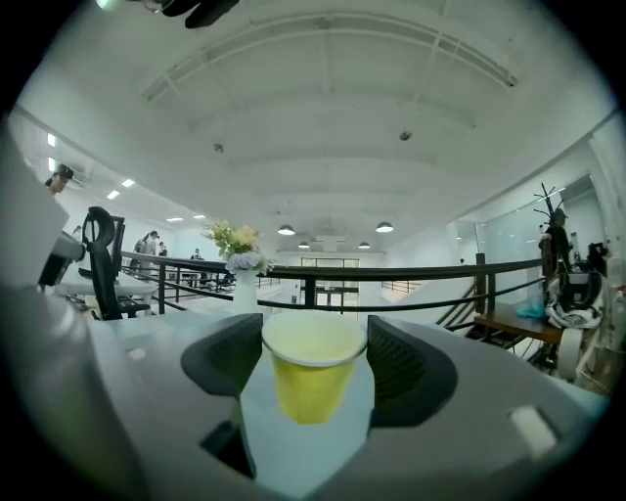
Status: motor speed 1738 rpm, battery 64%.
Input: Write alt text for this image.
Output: Fisheye view of a gripper's jaws on either side of a cup in a bright, open indoor space.
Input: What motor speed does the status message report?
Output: The motor speed is 1738 rpm.
Input: Give me the range from the camera to the surface at x=409, y=152. [m] No need to be exact. Tell me briefly.
Output: About 2.7 meters.
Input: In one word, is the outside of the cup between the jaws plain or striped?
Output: Plain
Input: What distance is the surface at x=317, y=182 from the camera at in m? No need to be exact. Tell me briefly.
Output: Estimated at 4.2 meters.
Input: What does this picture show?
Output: A yellow cup with a pale rim sits between the dark jaws of a gripper, with a vase of flowers, a black railing and a large white-ceilinged room behind it.
